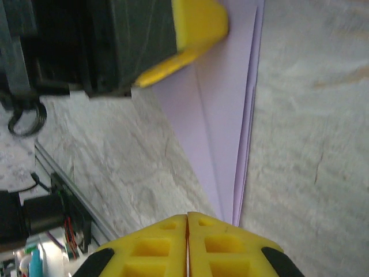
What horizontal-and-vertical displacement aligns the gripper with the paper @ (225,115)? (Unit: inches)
right: 0.9 inches; up: 1.0 inches
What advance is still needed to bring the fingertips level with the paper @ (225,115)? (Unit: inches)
2.5 inches
